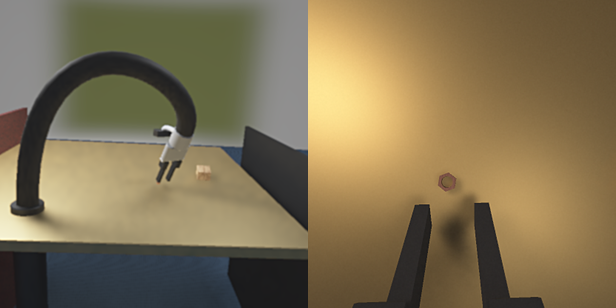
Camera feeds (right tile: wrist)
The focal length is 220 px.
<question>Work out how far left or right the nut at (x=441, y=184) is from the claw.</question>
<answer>Left: 0.8 cm.</answer>
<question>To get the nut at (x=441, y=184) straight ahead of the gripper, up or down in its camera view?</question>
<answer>Up.</answer>
